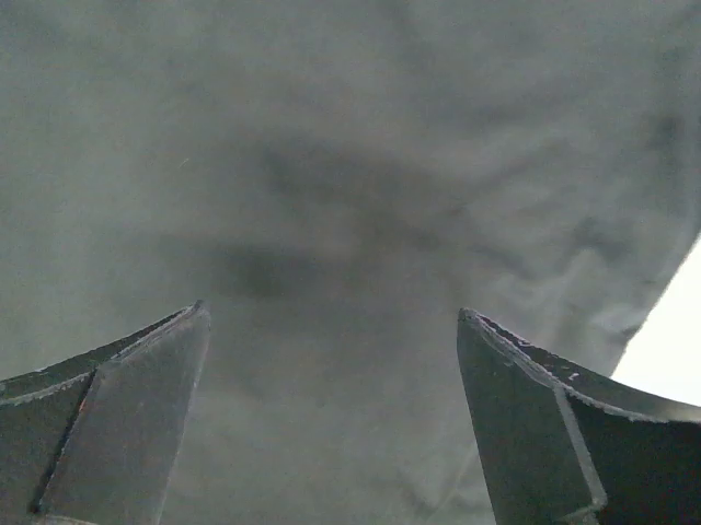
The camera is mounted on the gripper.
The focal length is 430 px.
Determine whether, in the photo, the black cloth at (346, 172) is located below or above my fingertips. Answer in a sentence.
In the photo, the black cloth at (346, 172) is above the fingertips.
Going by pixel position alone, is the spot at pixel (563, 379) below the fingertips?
Yes.
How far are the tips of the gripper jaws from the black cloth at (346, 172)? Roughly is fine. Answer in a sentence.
The black cloth at (346, 172) is located 10cm from the end effector's fingertips.
